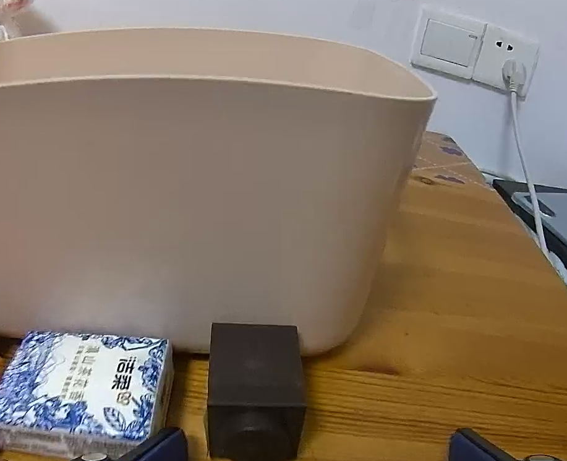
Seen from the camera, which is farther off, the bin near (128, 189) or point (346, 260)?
Point (346, 260), by depth.
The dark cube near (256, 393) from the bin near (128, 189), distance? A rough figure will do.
~8cm
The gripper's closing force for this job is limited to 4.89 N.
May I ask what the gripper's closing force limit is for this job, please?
4.89 N
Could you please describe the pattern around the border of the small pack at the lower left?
Blue and white floral
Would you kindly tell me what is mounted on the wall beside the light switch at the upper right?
A power socket
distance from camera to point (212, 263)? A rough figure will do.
16cm.
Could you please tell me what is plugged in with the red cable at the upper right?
The cable is white, not red; what it powers isn't clear
